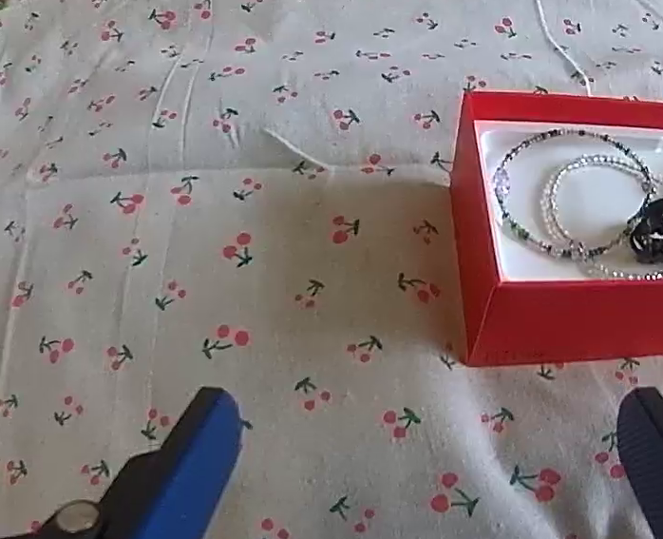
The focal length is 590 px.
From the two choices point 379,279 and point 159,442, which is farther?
point 379,279

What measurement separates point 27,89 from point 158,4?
10.4 centimetres

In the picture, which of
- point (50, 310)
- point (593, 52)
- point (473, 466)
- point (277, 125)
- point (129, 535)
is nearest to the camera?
point (129, 535)

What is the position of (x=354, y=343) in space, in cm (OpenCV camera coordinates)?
(0.8, 2.7, 21.2)

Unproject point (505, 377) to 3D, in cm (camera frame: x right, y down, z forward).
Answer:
(6.5, 4.2, 21.2)

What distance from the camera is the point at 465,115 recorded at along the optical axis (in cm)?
21.4

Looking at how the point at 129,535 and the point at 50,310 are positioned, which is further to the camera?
the point at 50,310

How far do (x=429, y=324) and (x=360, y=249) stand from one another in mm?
43

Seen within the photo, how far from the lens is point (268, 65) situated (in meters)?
0.295

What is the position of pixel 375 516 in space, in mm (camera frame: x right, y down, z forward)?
(12, 82, 181)

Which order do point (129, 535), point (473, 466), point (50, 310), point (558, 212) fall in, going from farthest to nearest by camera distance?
point (50, 310) → point (558, 212) → point (473, 466) → point (129, 535)

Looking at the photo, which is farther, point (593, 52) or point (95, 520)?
point (593, 52)

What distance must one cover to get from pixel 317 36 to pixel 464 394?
8.86 inches

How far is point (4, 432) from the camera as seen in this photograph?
8.41 inches

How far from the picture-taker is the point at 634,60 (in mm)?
288

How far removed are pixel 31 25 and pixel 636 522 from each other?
448 mm

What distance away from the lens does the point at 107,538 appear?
0.227ft

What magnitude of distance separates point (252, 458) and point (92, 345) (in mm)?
85

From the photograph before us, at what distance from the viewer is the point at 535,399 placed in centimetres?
20.3

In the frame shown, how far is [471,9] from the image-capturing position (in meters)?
0.330

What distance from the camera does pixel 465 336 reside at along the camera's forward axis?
0.221m

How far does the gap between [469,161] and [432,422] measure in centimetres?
9.6

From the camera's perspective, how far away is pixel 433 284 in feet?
0.748
